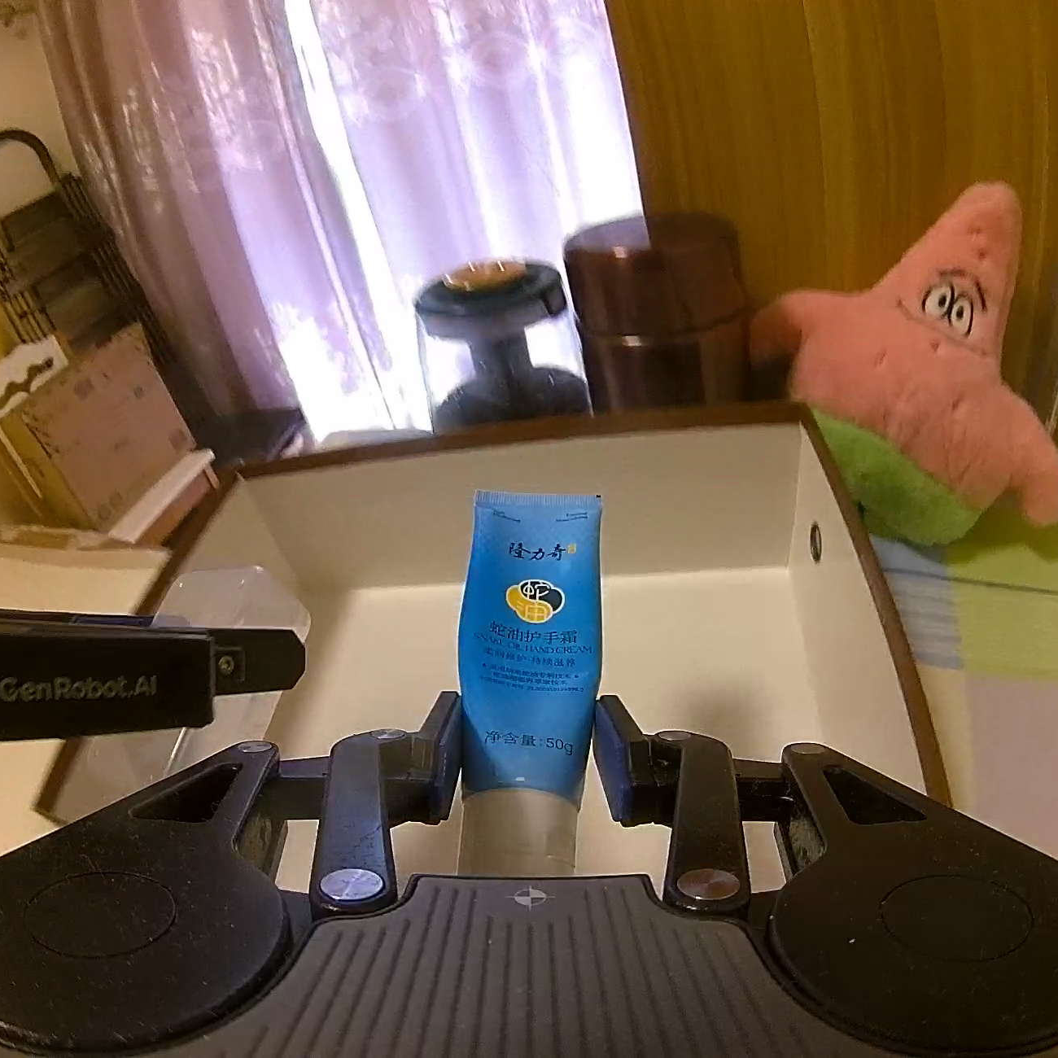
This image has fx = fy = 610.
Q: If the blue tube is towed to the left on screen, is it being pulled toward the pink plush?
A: no
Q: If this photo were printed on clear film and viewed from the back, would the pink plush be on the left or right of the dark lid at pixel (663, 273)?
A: left
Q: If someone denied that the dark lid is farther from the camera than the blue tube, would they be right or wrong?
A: wrong
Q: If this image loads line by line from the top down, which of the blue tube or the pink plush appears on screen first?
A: the pink plush
